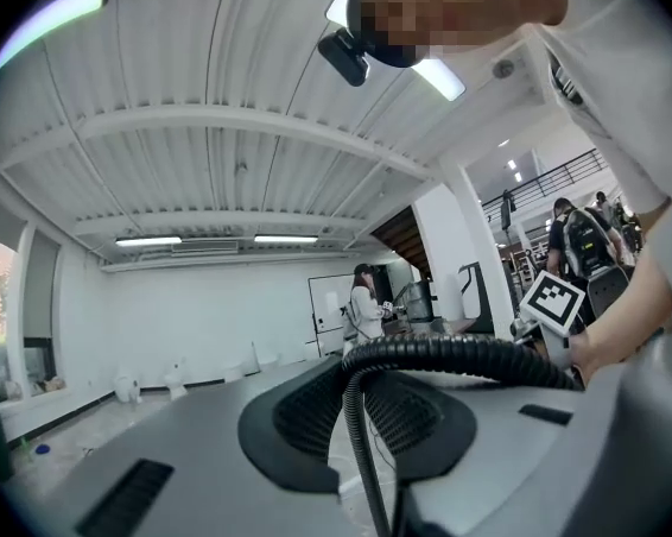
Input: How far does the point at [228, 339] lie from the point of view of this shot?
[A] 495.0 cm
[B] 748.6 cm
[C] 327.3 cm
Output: C
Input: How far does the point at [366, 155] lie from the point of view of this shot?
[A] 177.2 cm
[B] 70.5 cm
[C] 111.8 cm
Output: A
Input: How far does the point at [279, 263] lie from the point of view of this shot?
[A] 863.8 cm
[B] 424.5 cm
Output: B
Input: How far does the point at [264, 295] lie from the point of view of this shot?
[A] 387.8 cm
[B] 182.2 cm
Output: A
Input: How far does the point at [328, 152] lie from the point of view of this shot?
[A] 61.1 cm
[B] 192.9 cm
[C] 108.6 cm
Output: B
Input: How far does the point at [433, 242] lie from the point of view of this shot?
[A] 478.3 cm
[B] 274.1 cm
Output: B
